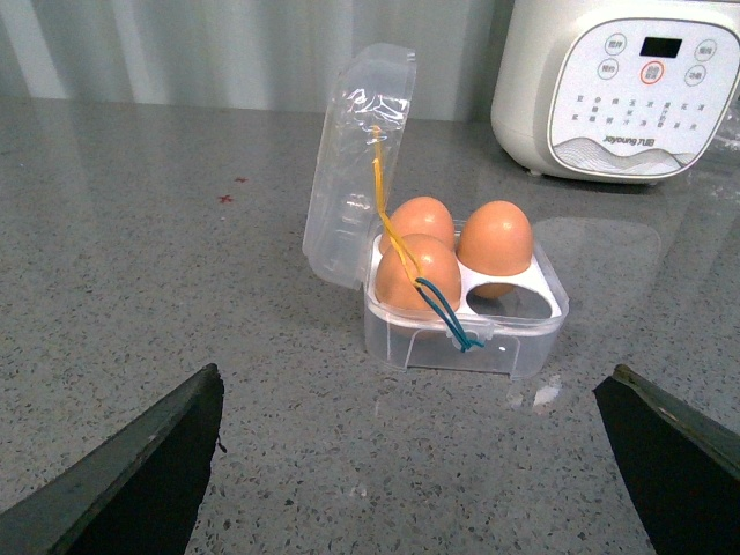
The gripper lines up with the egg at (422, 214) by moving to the right.
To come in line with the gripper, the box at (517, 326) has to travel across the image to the left.
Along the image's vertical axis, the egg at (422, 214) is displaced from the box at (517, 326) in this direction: up.
